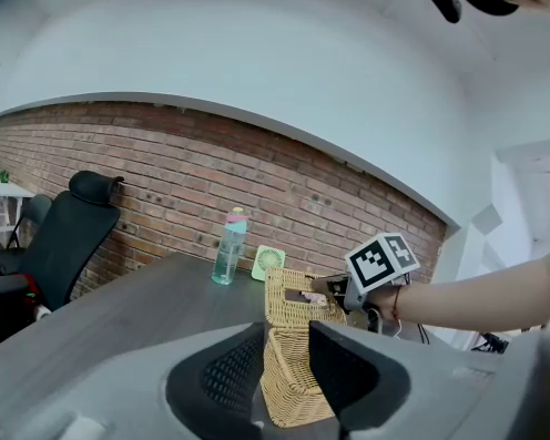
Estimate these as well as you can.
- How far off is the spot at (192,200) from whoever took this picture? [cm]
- About 76.8 cm.
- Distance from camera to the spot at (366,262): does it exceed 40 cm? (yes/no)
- No.
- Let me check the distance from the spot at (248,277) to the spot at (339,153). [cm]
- About 71.5 cm.
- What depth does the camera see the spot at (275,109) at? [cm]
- About 67.1 cm.
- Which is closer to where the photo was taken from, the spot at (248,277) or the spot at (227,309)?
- The spot at (227,309).
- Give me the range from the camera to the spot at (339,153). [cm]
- About 74.6 cm.
